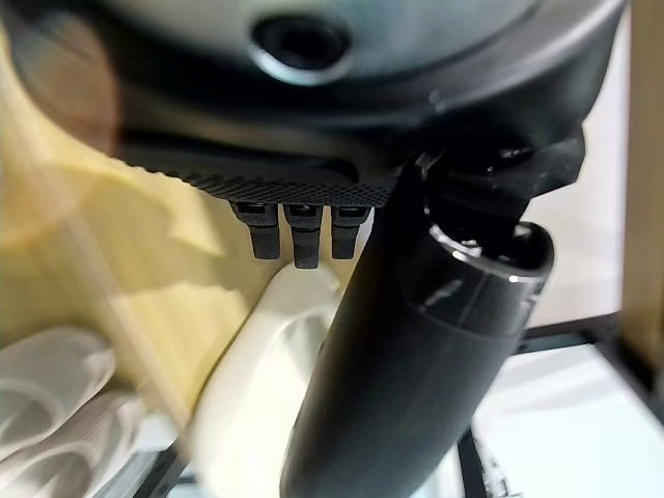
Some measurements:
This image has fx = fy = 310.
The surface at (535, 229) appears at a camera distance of 6.5cm.
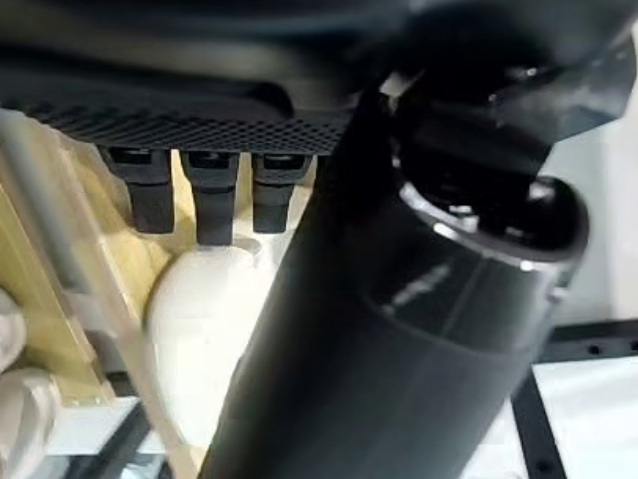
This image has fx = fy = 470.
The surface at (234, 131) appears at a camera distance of 7.8cm.
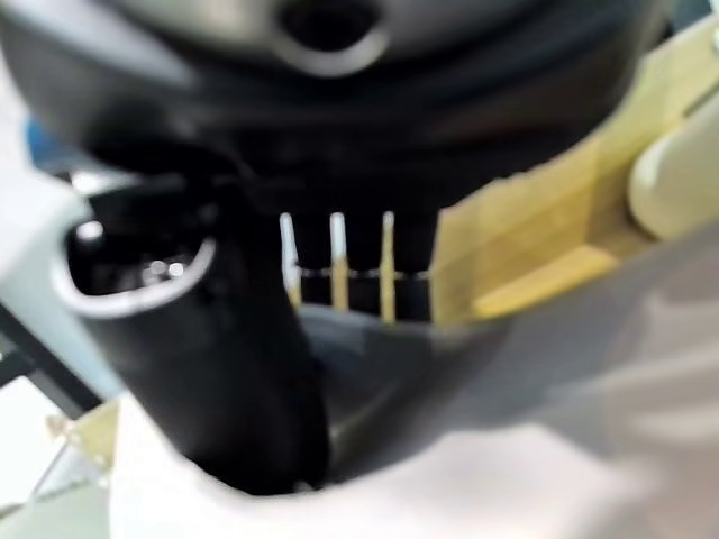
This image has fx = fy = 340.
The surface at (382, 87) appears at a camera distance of 4.5cm.
